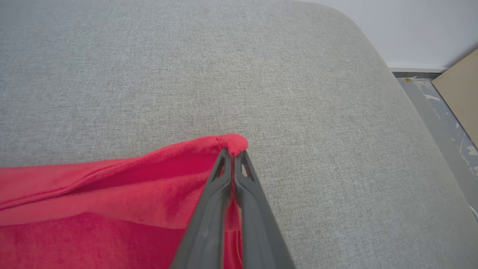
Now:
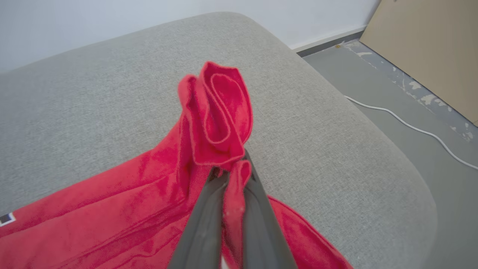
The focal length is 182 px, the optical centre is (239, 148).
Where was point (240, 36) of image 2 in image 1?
[349, 45]
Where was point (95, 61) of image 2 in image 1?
[189, 19]
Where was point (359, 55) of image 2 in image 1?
[426, 97]
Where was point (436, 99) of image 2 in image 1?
out of view
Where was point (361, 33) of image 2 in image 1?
[437, 74]
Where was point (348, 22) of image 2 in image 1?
[431, 60]
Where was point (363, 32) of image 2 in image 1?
[439, 75]
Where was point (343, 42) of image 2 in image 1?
[414, 77]
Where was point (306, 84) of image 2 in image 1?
[415, 130]
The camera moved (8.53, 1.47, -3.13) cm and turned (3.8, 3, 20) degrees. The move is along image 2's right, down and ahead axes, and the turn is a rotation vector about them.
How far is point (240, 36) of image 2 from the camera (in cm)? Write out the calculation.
In image 1: (349, 45)
Lens distortion: small
Without the rotation = (349, 45) rotated by (-3.8, -3, -20) degrees = (296, 35)
Disparity in x = 296 - 240 = 56 px
Pixels from centre = 296 - 239 = 57 px
Depth = (focal length * move right - pixels from centre * move ahead) / disparity = (182 * 8.53 - 57 * (-3.13)) / 56 = (1552.46 - (-178.41)) / 56 = 1730.87 / 56 = 30.9 cm
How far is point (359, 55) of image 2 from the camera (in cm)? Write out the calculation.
In image 1: (426, 97)
Lens distortion: too large to triangulate
Depth by eye ~ 84.6 cm
